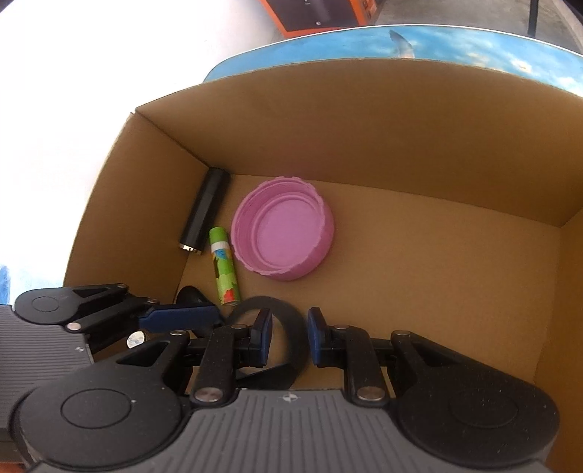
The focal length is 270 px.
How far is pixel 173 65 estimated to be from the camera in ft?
2.417

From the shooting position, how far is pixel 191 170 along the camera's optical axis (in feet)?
0.735

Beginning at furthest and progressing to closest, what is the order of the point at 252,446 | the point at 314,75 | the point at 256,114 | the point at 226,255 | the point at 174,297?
the point at 174,297 → the point at 226,255 → the point at 256,114 → the point at 314,75 → the point at 252,446

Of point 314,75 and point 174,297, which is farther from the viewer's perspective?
point 174,297

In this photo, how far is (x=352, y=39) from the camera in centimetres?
24.8

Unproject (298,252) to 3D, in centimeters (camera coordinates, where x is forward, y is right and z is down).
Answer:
(18.1, 0.4, 1.0)

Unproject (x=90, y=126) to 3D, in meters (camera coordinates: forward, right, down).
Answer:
(0.572, -0.549, -0.308)

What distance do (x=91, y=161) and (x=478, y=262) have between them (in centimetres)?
84.4

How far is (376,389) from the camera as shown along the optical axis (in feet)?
0.184

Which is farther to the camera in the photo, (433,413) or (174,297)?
(174,297)

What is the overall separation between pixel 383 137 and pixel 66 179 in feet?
2.549

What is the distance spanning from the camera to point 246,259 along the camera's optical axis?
0.187 metres

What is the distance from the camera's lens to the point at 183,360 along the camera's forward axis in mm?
79

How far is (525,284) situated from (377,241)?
10.3 centimetres

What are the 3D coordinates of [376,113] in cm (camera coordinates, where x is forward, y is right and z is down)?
(11.1, 3.8, -5.5)

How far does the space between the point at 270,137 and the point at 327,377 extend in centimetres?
15.2

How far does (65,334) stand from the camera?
9.1 centimetres

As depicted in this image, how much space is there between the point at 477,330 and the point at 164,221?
0.238m

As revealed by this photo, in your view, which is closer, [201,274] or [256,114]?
[256,114]

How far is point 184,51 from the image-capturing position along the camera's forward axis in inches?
29.63

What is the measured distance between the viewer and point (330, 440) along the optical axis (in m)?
0.040

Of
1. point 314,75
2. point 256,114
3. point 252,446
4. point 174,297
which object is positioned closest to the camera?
point 252,446

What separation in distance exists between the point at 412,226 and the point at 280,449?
0.514 feet
